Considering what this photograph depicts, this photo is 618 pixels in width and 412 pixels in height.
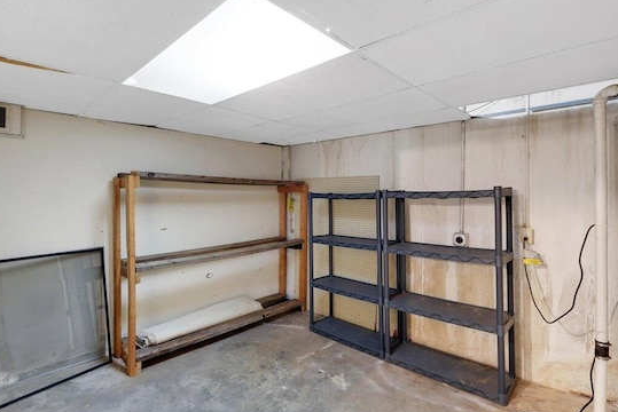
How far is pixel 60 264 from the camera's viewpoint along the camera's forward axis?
2.40 metres

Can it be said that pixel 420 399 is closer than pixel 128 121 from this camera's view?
Yes

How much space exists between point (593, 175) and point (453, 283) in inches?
48.8

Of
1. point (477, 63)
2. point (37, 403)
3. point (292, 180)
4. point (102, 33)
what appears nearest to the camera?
point (102, 33)

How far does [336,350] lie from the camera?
294cm

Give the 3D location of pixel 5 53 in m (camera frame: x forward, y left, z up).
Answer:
(1.37, 1.38, 0.69)

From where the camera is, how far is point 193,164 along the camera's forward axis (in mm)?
3227

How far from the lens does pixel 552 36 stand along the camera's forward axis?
1.33m

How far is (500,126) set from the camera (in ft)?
8.30

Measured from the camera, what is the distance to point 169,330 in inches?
109

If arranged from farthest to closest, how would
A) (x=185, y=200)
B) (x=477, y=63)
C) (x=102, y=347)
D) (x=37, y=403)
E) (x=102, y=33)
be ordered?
(x=185, y=200), (x=102, y=347), (x=37, y=403), (x=477, y=63), (x=102, y=33)

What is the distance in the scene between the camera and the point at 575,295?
2.29m

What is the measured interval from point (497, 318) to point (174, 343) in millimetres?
2520

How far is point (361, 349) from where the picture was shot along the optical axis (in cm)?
293

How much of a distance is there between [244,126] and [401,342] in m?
2.50

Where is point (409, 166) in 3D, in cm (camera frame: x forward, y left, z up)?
(302, -94, 37)

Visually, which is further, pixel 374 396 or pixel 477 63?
pixel 374 396

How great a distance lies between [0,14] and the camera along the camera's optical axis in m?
1.08

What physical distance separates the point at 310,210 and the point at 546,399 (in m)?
2.32

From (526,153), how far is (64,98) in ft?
10.7

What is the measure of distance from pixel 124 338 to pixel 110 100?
6.65 feet

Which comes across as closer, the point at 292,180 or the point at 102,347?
the point at 102,347

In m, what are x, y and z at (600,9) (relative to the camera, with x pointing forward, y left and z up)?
(1.15, -1.02, 0.69)
